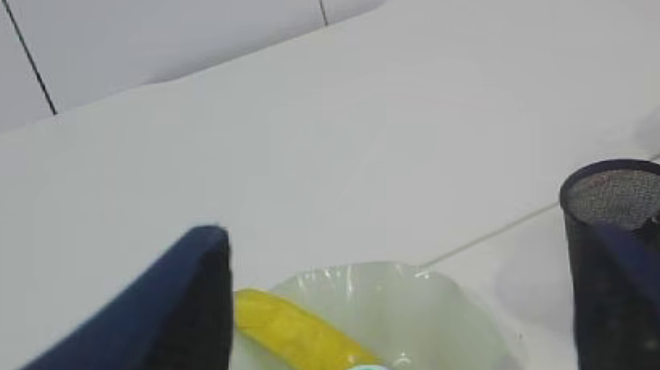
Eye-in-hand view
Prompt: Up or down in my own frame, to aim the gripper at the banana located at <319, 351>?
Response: down

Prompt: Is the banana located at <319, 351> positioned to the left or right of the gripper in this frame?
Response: left

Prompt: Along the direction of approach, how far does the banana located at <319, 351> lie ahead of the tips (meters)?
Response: approximately 0.324m

